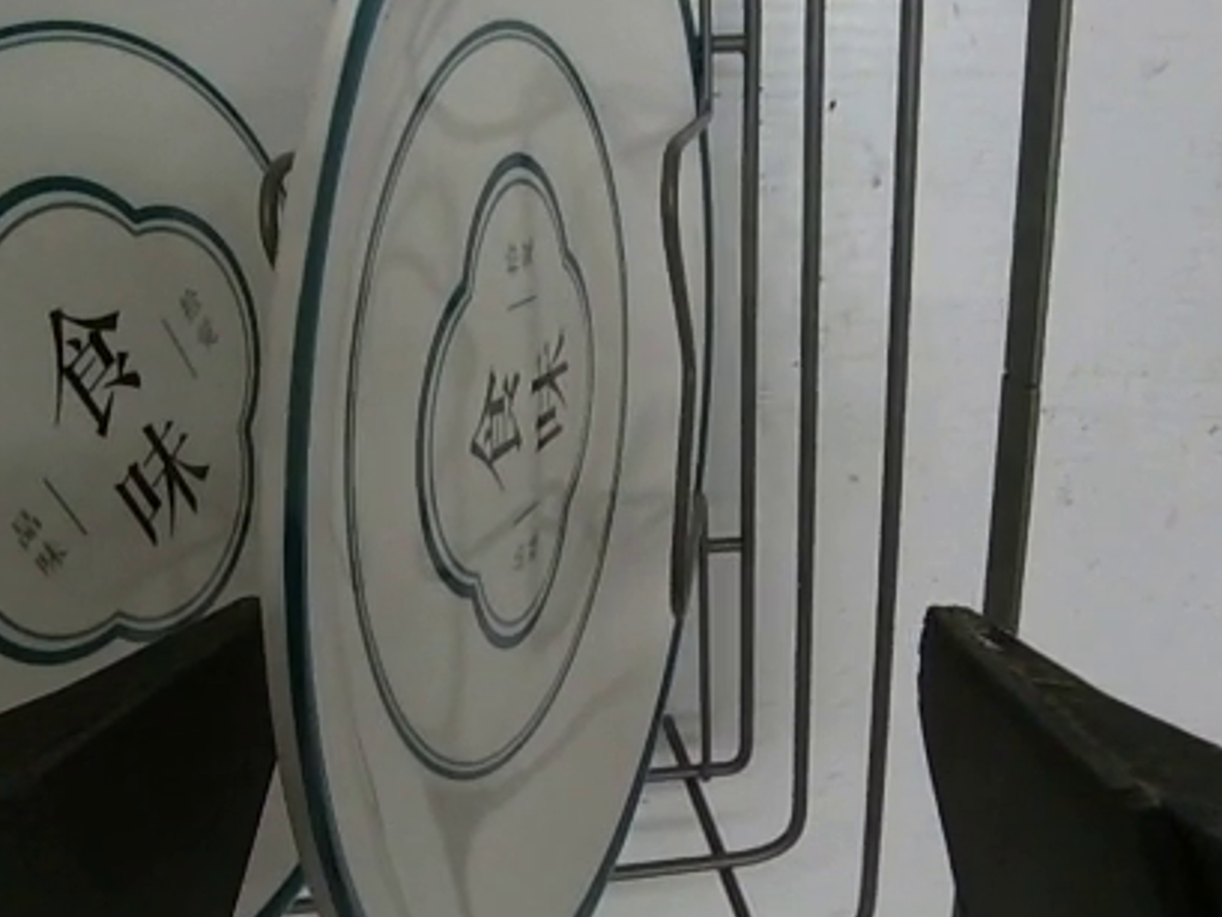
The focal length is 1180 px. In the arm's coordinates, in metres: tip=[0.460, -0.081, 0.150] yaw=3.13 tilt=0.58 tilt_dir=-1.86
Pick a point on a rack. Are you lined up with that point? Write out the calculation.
Rack: at (1020, 365)
Spot straight below the gripper: (557, 500)
Error right in the picture ≈ 0.070 m
Error up in the picture ≈ 0.025 m
Picture right, in the arm's axes = (cos(yaw), sin(yaw)) = (cos(3.13), sin(3.13)) = (-1.000, 0.012)
Picture up, in the arm's axes = (-sin(yaw), cos(yaw)) = (-0.012, -1.000)
Move = error right × picture right + error up × picture up = 0.070 × (-1.000, 0.012) + 0.025 × (-0.012, -1.000) = (-0.070, -0.024) m
New position = tip + move = (0.460, -0.081) + (-0.070, -0.024) = (0.390, -0.105) m
Length of the move = √((-0.070)² + (-0.024)²) = 0.074 m
Lined up (within 0.02 m)? 0.074 ≥ 0.02, so no
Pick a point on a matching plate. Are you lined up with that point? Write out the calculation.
Matching plate: at (4, 365)
Spot straight below the gripper: (557, 500)
Error right in the picture ≈ -0.076 m
Error up in the picture ≈ 0.030 m
Picture right, in the arm's axes = (cos(yaw), sin(yaw)) = (cos(3.13), sin(3.13)) = (-1.000, 0.012)
Picture up, in the arm's axes = (-sin(yaw), cos(yaw)) = (-0.012, -1.000)
Move = error right × picture right + error up × picture up = -0.076 × (-1.000, 0.012) + 0.030 × (-0.012, -1.000) = (0.076, -0.031) m
New position = tip + move = (0.460, -0.081) + (0.076, -0.031) = (0.536, -0.112) m
Length of the move = √(0.076² + (-0.031)²) = 0.082 m
Lined up (within 0.02 m)? 0.082 ≥ 0.02, so no
